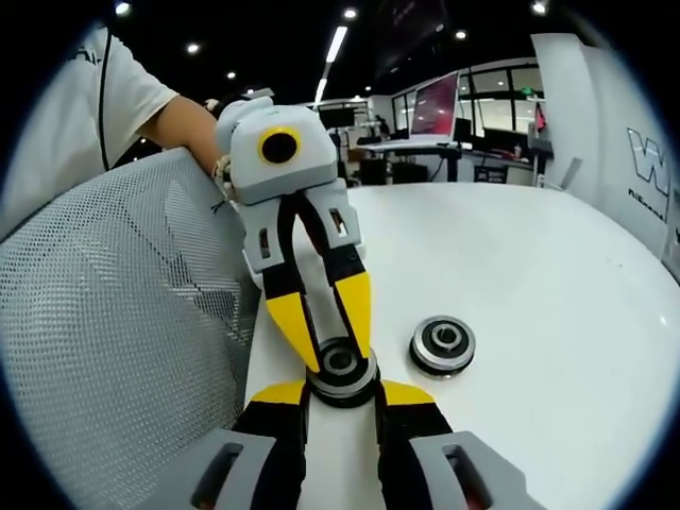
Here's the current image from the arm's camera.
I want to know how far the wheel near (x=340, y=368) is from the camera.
approx. 12.0 centimeters

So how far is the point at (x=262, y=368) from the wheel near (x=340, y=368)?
approx. 6.0 centimeters

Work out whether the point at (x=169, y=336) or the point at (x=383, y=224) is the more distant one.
the point at (x=383, y=224)

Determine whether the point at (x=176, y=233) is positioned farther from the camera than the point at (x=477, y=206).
no

